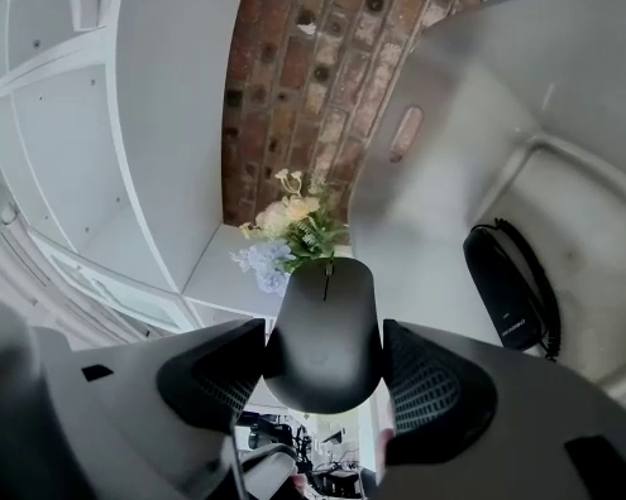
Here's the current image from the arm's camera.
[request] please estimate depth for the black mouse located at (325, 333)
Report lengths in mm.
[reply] 81 millimetres
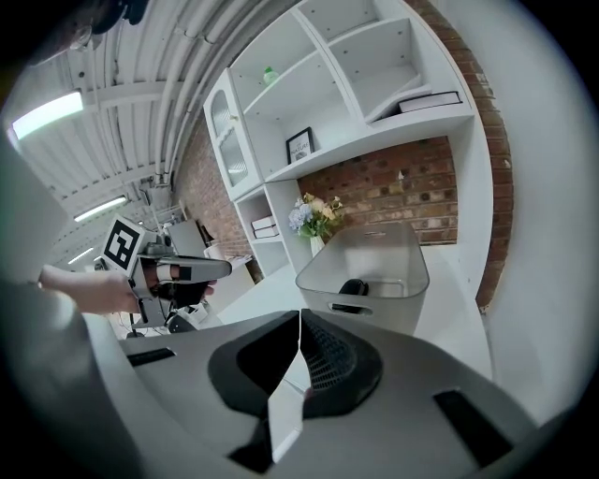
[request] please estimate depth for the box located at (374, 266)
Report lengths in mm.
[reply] 531 millimetres
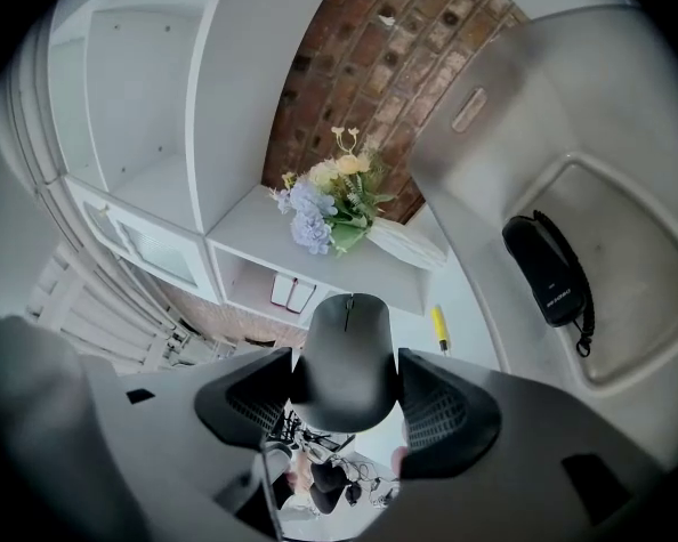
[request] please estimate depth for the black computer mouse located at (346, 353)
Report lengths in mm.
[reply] 82 millimetres
